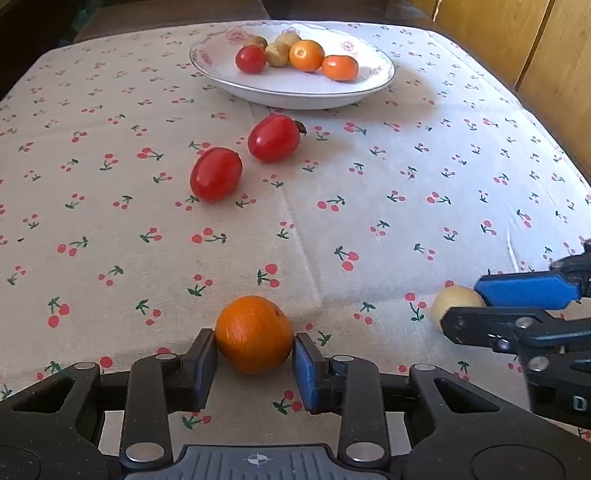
Work out how far pixel x=40, y=85 is from pixel x=312, y=452. Give it in metres.
0.416 m.

Estimate how far from the lens pixel x=312, y=452 is. Give it in metres.
0.060 m.

Range to pixel x=76, y=185 in metres?
0.218 m.

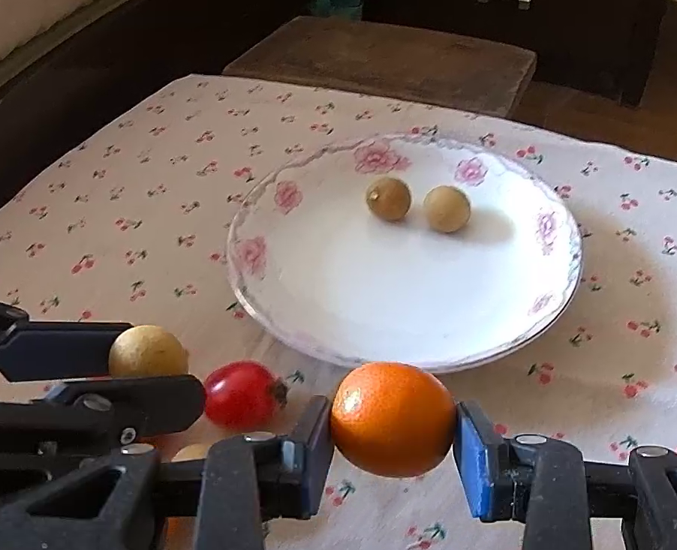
Work out how far pixel x=248, y=105 is from pixel x=285, y=112. Give it in metres.
0.038 m.

Estimate how far from the lens pixel x=615, y=376 is. Give it in metres.
0.248 m.

Range to pixel x=285, y=112 in metres?
0.449 m.

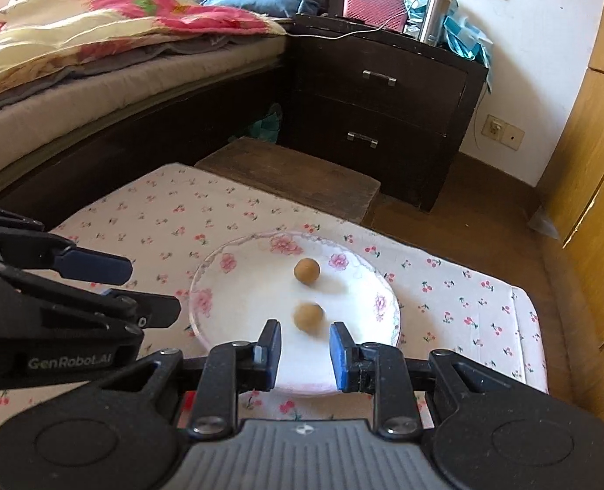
Work out how far pixel x=296, y=233 is from pixel x=165, y=265. Give it in metres.
0.144 m.

Estimate how far from the lens pixel x=296, y=233 is. Give it in metres.
0.346 m.

Range to pixel x=503, y=75 in metres?
0.942 m.

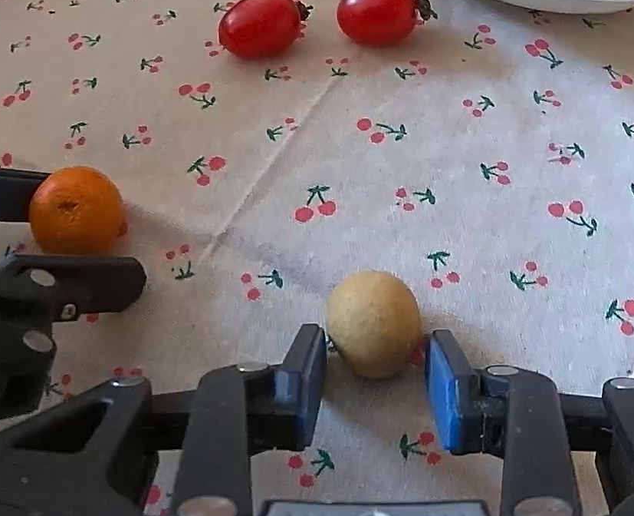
Work out how far pixel x=41, y=133 is from pixel x=358, y=494. Give it in metres.
0.195 m.

Estimate how far from the lens pixel x=323, y=183 is. Give it in metres.
0.207 m.

Range to pixel x=358, y=494 in metres?
0.154 m.

